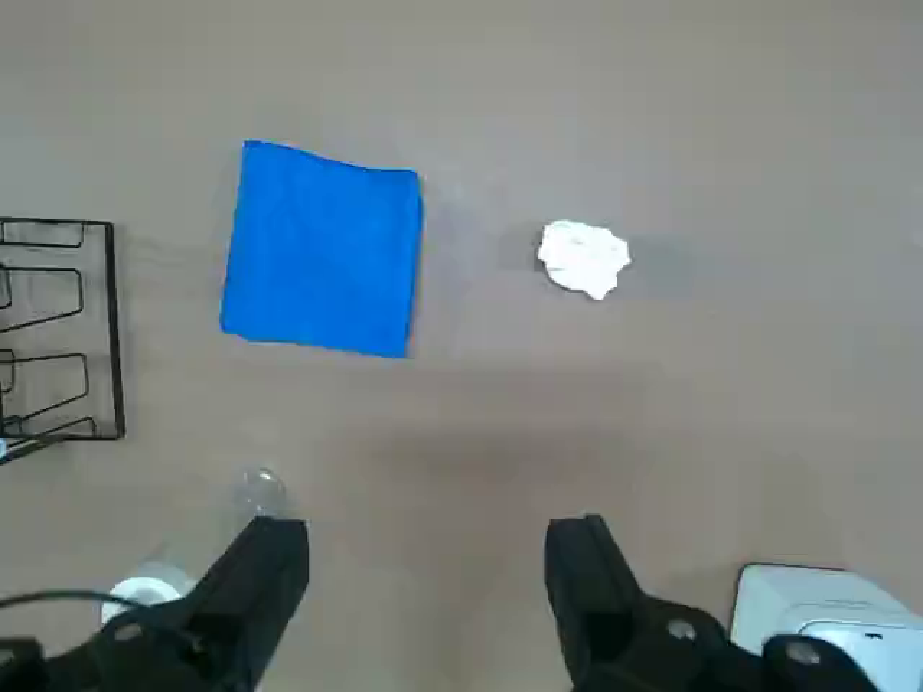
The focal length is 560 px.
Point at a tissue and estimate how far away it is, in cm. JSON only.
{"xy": [584, 260], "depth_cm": 54.7}
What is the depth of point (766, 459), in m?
0.60
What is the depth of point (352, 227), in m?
0.55
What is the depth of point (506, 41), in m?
0.54
